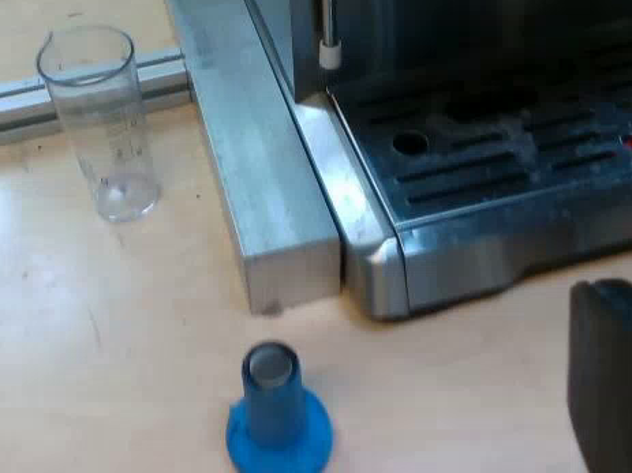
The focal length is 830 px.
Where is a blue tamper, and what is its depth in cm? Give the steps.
Position in the image: (277, 432)
Edge pixels: (232, 407), (322, 407)
Size in the image = 322 - 232 = 90 px
True size ≈ 4.4 cm
Distance = focal length * true size / size in the image = 830 * 4.4 / 90 = 40.6 cm
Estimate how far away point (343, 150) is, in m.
0.462
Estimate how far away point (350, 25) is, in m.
0.465
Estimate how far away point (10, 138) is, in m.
0.567
